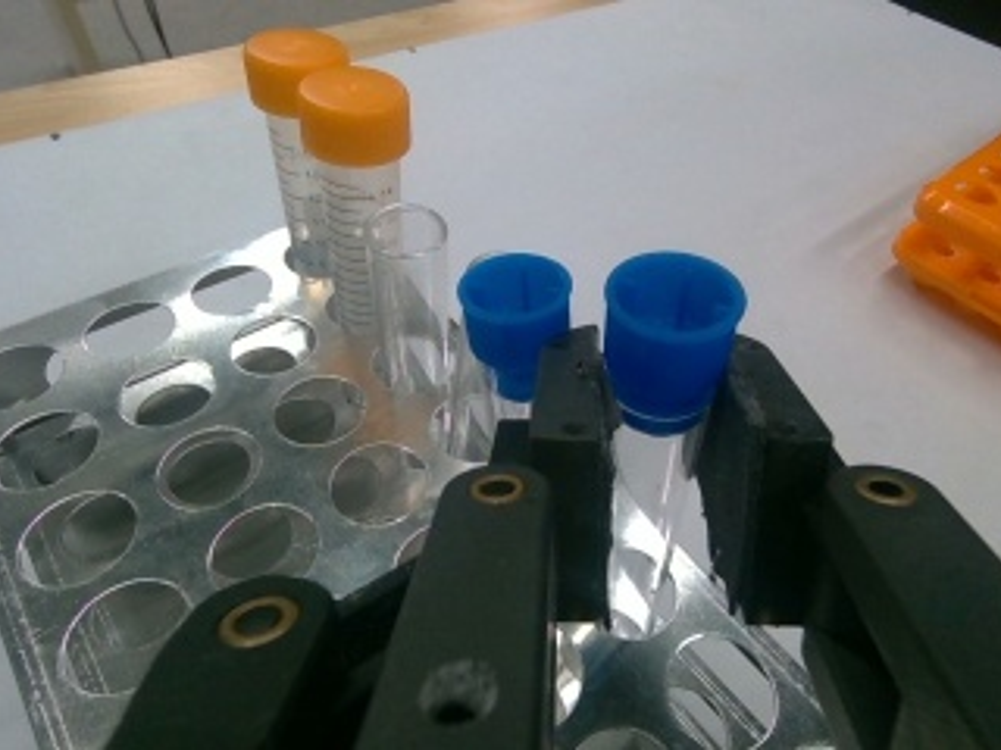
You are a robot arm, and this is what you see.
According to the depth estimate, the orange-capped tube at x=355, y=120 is 12.5 cm from the camera.
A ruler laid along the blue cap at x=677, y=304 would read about 2.5 cm.
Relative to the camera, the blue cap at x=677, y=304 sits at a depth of 9.5 cm.
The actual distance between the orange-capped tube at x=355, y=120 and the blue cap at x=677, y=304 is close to 7.3 cm.
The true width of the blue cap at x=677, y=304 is 1.7 cm.
